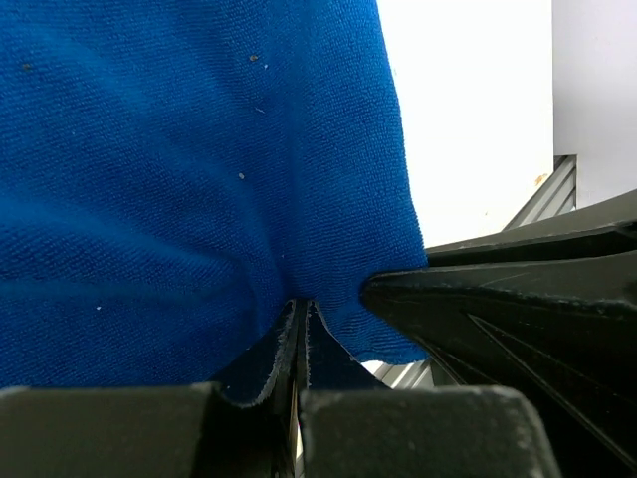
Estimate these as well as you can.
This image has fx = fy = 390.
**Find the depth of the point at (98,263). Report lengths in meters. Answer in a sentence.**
The z-distance from the camera to the point at (98,263) is 0.107 meters.

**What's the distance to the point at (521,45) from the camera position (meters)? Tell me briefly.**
The point at (521,45) sits 0.352 meters from the camera.

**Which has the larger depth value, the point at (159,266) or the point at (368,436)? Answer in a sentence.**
Comparing the point at (159,266) with the point at (368,436), the object at greater depth is the point at (159,266).

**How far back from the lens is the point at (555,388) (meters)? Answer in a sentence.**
The z-distance from the camera to the point at (555,388) is 0.092 meters.

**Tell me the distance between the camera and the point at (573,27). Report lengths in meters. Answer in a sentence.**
The point at (573,27) lies at roughly 0.441 meters from the camera.

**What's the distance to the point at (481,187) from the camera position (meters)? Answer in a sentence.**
The camera sees the point at (481,187) at a depth of 0.319 meters.

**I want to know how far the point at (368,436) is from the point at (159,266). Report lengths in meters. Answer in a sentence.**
The distance from the point at (368,436) to the point at (159,266) is 0.104 meters.

